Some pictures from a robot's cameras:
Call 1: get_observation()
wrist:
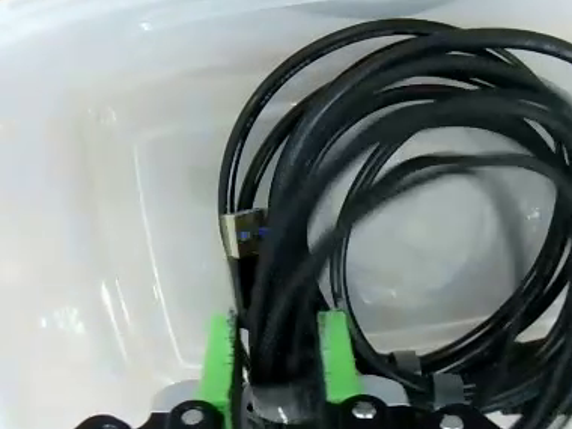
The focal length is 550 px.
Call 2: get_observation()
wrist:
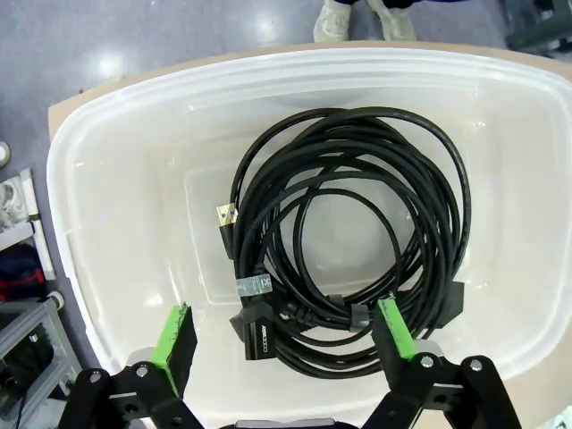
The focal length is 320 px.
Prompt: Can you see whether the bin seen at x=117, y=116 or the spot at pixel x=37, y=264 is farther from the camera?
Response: The spot at pixel x=37, y=264.

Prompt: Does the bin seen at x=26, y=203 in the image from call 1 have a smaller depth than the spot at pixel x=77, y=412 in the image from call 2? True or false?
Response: False.

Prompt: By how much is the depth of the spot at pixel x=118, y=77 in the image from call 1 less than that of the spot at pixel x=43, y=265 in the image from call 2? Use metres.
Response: 0.911 m.

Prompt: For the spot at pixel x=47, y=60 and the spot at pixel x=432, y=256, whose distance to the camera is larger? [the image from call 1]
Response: The spot at pixel x=432, y=256.

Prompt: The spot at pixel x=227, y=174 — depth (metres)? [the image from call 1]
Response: 0.209 m.

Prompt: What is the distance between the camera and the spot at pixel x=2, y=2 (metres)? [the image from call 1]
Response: 0.110 m.

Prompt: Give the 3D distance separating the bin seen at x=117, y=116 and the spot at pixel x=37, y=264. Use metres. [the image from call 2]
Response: 1.383 m.

